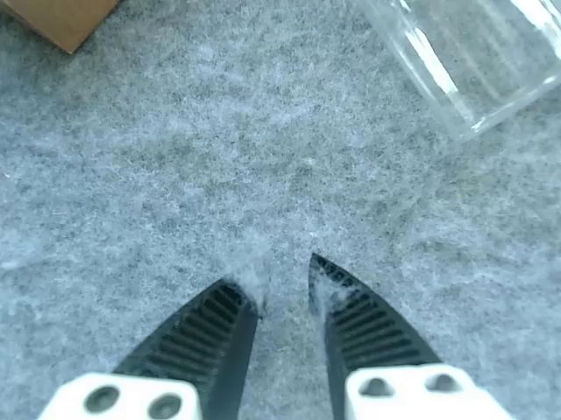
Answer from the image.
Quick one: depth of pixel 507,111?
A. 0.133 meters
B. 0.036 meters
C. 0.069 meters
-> A
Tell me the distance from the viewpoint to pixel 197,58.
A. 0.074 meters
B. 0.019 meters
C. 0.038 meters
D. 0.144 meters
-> D
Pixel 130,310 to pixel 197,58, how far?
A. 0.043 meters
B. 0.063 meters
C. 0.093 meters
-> C
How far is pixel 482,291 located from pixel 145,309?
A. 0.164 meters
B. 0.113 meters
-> B
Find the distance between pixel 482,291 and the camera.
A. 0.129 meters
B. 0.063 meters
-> A
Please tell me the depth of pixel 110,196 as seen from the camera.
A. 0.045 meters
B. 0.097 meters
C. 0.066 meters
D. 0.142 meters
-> D
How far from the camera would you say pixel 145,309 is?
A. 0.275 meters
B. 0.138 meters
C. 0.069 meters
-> B
